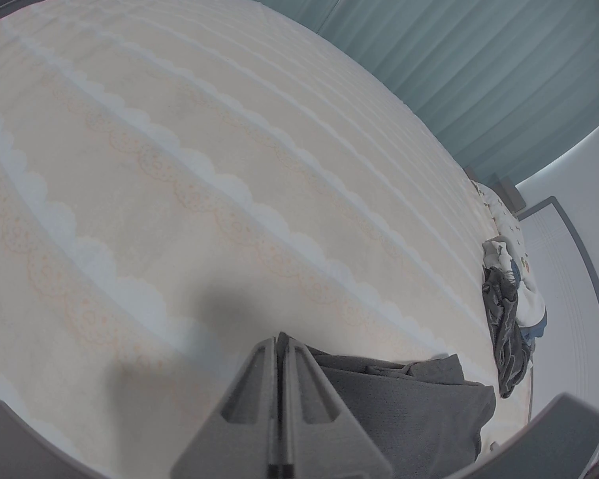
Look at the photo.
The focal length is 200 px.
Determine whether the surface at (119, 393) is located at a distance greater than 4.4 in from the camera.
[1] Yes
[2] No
[2]
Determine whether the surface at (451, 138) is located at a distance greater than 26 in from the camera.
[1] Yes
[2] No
[1]
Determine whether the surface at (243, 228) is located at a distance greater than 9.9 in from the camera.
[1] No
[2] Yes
[1]
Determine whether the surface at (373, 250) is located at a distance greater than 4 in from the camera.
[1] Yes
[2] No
[1]
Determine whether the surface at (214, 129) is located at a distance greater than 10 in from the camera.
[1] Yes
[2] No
[2]
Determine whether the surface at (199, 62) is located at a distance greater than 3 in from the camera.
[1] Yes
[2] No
[1]
